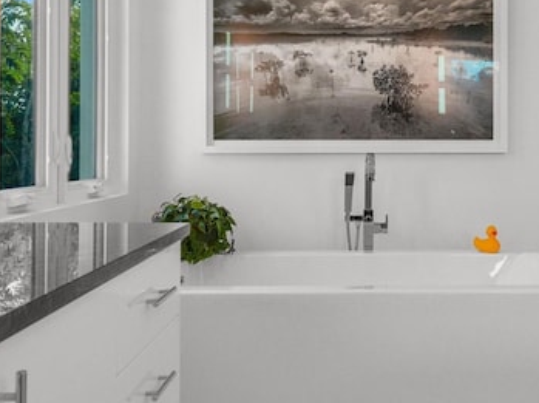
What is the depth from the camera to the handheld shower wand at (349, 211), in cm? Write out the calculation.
Opposite edges: (349, 171), (348, 249)
Actual size parallel to the image plane ~ 34.9 cm
Size in the image = sqrt((349 - 348)**2 + (249 - 171)**2) = 78 px
Focal length ~ 840 px
Depth = focal length * actual size / size in the image = 840 * 34.9 / 78 = 375.8 cm
